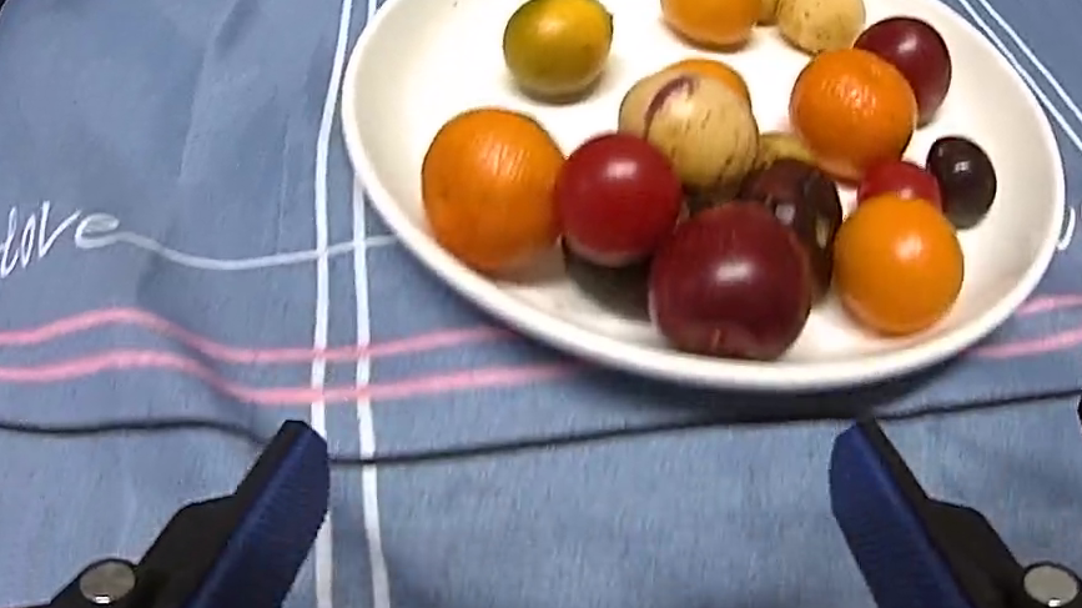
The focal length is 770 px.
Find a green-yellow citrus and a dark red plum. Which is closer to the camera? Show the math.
Green-yellow citrus: at (559, 44), depth ≈ 26.4 cm
Dark red plum: at (730, 281), depth ≈ 16.9 cm
Depths: 16.9 < 26.4
Closer to the camera: dark red plum
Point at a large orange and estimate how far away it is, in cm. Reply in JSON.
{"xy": [493, 190], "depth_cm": 19.4}
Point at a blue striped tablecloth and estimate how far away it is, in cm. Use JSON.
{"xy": [79, 131], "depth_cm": 27.4}
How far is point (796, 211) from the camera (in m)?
0.199
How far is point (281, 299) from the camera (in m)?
0.225
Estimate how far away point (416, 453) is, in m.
0.192
